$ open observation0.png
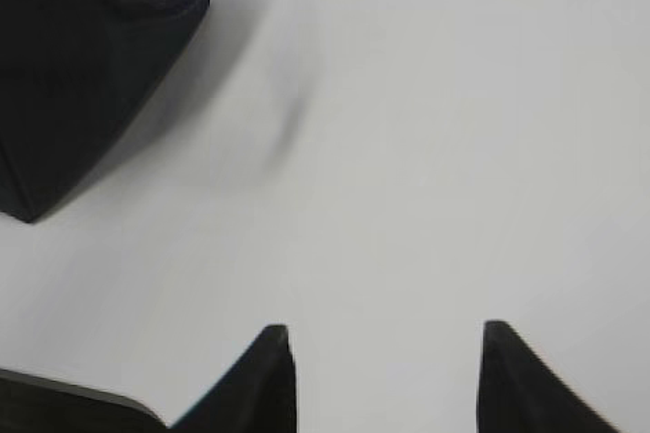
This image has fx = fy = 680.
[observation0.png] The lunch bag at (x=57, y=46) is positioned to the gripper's left.
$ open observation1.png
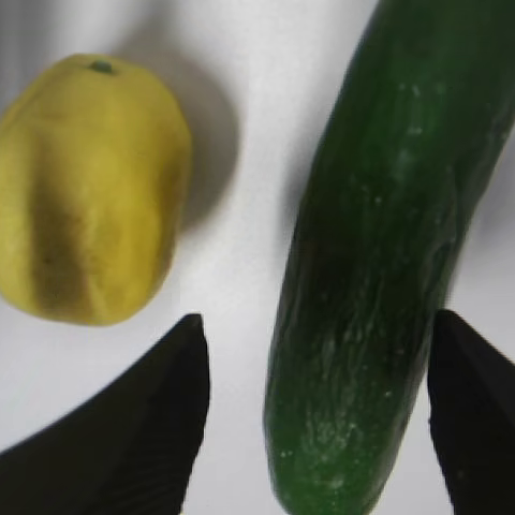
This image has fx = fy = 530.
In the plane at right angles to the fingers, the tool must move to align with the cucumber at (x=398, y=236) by 0.6 in to the right and 1.2 in up.
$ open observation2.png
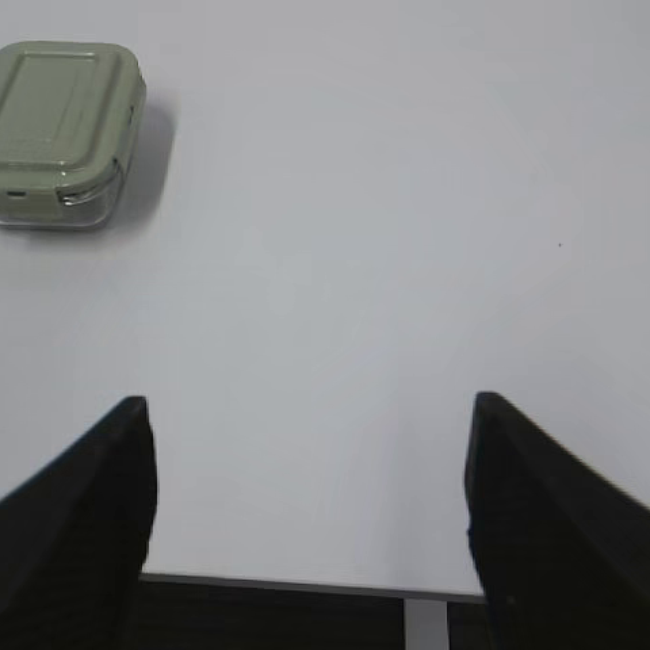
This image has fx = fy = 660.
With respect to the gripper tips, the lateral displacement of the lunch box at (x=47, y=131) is 6.1 in to the left.
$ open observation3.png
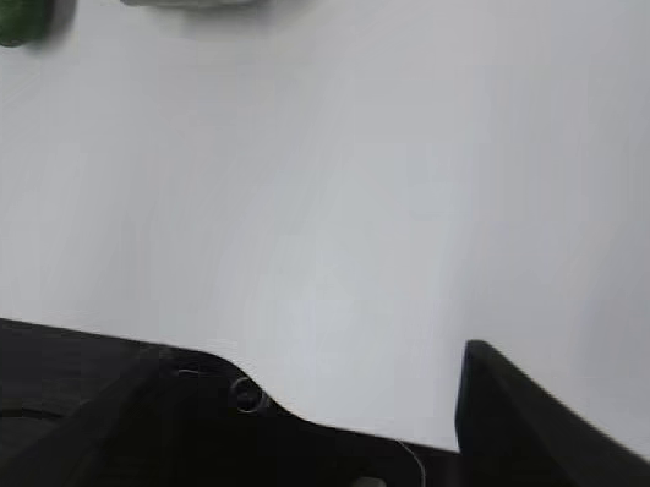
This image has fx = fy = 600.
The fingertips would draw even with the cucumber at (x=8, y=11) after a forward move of 9.6 in.
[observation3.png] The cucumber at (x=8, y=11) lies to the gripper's left.
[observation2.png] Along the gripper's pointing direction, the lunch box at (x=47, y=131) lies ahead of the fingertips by 12.7 in.
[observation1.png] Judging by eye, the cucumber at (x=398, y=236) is 4.1 in from the camera.
